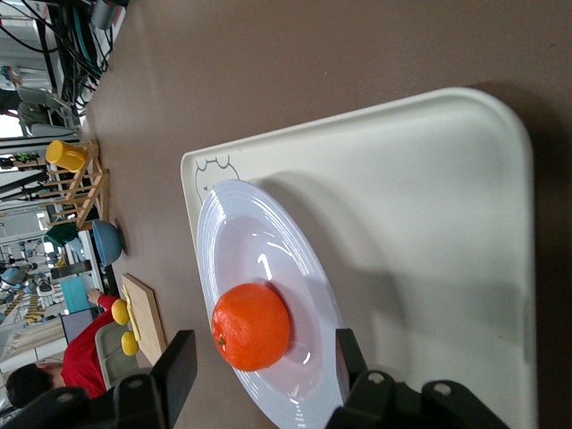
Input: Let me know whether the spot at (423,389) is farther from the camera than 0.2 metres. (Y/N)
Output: N
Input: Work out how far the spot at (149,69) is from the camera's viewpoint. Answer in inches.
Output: Approx. 19.4 inches
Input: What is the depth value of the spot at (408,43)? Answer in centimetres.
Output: Approx. 17.3 centimetres
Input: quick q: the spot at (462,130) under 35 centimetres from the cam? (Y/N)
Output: Y
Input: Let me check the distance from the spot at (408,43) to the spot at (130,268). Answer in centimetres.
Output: Approx. 98.1 centimetres
